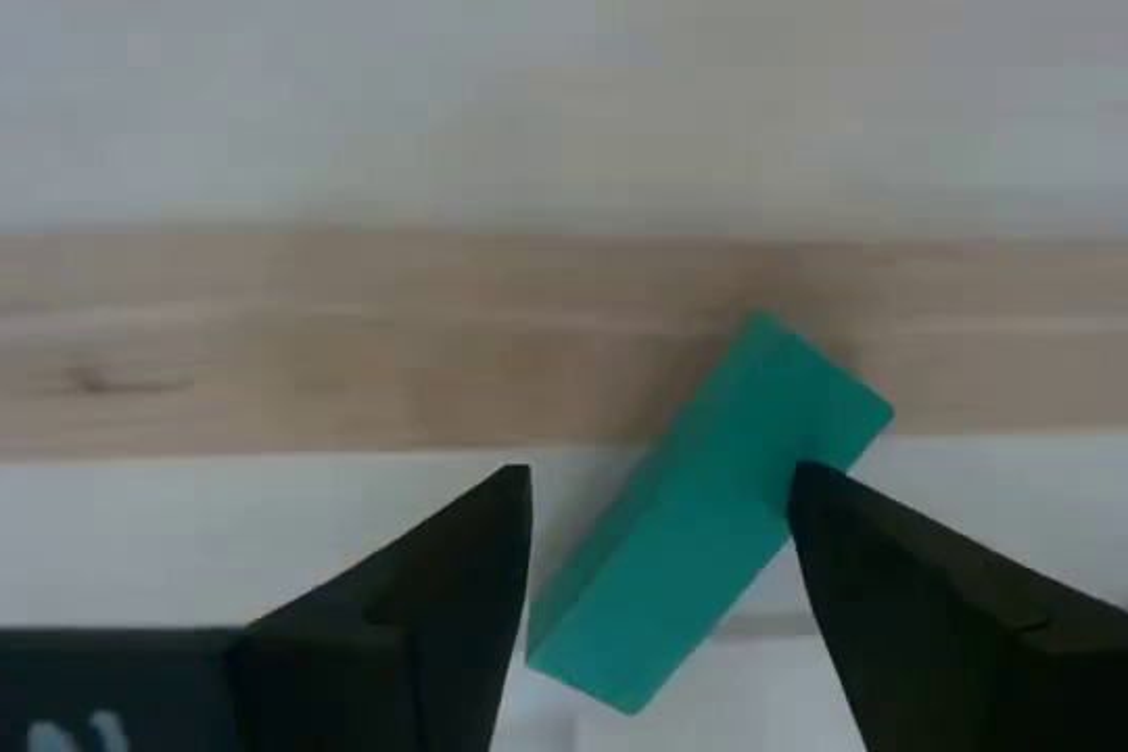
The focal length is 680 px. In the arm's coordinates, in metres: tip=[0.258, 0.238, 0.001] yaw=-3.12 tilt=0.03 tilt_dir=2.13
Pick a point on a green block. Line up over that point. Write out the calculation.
Green block: at (711, 523)
Where the gripper would land: (670, 493)
Offset right in the picture ≈ 0.007 m
Offset up in the picture ≈ -0.004 m
Picture right, in the arm's axes = (cos(yaw), sin(yaw)) = (cos(-3.12), sin(-3.12)) = (-1.000, -0.022)
Picture up, in the arm's axes = (-sin(yaw), cos(yaw)) = (0.022, -1.000)
Move = offset right × picture right + offset up × picture up = 0.007 × (-1.000, -0.022) + (-0.004) × (0.022, -1.000) = (-0.007, 0.004) m
New position = tip + move = (0.258, 0.238) + (-0.007, 0.004) = (0.251, 0.242) m
Distance to move = √((-0.007)² + 0.004²) = 0.008 m
Lined up before moving (within 0.02 m)? 0.008 < 0.02, so yes
